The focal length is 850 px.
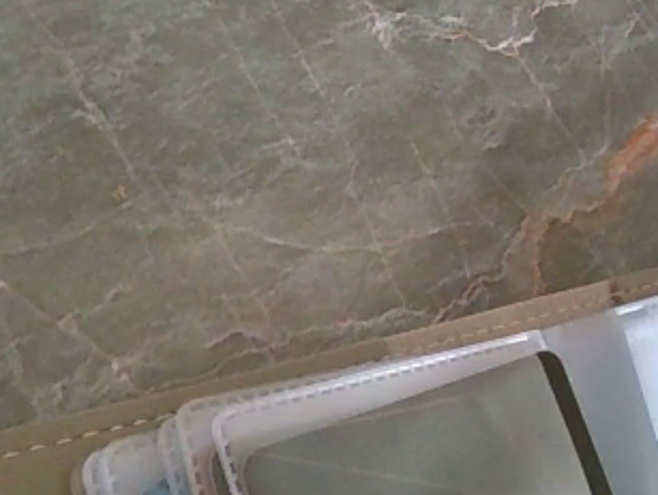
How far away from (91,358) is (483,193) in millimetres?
69

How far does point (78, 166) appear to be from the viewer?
0.110 metres

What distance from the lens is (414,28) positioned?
0.469 ft

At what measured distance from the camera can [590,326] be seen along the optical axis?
4.96 inches

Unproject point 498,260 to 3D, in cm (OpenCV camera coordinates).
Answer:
(2.7, 0.2, 13.6)

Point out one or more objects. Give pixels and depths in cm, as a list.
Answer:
- desk (108, 71): 11.6 cm

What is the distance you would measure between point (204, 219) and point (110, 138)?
16 mm

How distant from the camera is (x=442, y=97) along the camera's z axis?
0.141 meters

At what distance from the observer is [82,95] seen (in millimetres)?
113

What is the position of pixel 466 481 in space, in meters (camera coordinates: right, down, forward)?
(0.018, 0.030, 0.106)

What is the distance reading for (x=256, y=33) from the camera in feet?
0.422

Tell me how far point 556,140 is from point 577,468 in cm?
6.1

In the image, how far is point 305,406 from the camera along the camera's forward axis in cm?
10.2

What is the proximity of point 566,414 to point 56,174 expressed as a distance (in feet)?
0.250

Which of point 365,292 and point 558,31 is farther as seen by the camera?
point 558,31

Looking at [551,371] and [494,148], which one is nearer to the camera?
[551,371]

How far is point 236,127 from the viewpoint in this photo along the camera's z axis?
0.122 meters

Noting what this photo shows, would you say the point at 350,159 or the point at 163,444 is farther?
the point at 350,159
